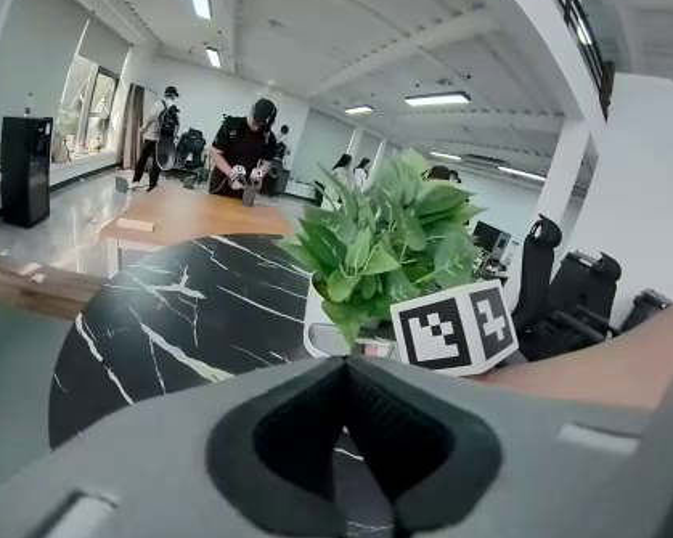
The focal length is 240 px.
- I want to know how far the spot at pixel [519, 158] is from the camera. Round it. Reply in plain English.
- Judging by eye, the spot at pixel [519, 158] is 3.8 m from the camera.
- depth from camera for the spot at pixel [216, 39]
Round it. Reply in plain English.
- From the lens, the spot at pixel [216, 39] is about 2.8 m away.
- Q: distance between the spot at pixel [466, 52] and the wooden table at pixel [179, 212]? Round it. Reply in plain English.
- The 3D distance between the spot at pixel [466, 52] and the wooden table at pixel [179, 212] comes to 3.1 m.
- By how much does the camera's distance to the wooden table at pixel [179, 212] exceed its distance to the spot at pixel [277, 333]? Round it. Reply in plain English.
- The wooden table at pixel [179, 212] sits deeper in the scene than the spot at pixel [277, 333], by 0.9 m.
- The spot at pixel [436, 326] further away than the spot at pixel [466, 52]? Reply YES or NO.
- NO
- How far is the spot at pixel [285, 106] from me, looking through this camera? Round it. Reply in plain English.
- Measured from the camera, the spot at pixel [285, 106] is 4.5 m away.
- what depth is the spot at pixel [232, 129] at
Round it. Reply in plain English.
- The spot at pixel [232, 129] sits 1.6 m from the camera.
